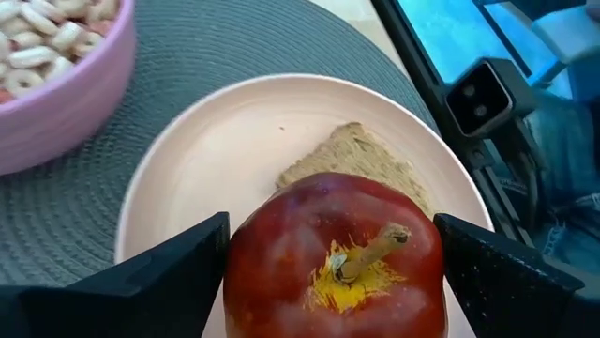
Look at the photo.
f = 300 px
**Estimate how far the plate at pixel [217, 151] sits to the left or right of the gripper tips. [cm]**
left 6.1

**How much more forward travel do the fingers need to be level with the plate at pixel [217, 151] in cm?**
7.5

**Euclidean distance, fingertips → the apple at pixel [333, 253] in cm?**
2.7

